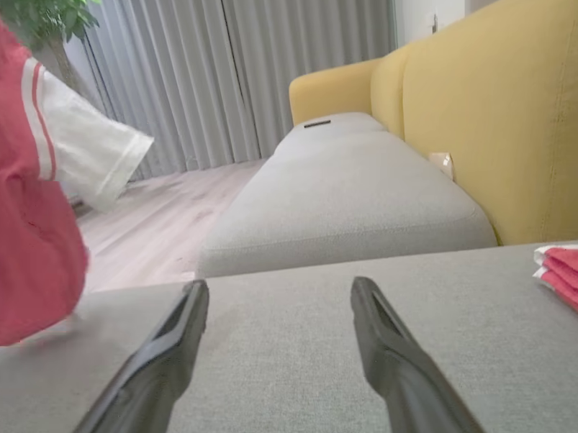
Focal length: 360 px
Estimate the camera's range to the spot at pixel [540, 109]. I need it in meters.

~0.515 m

Which is the more faraway one, the spot at pixel [310, 403] or the spot at pixel [131, 67]?

The spot at pixel [131, 67]

Give the depth of the spot at pixel [227, 17] relative to the camera. I need it in meters.

~3.581 m

In terms of distance to the camera, which is greater: the spot at pixel [354, 129] or the spot at pixel [306, 167]?

The spot at pixel [354, 129]

I'd like the distance from the camera to the spot at pixel [450, 131]. I need it in meters.

~0.906 m

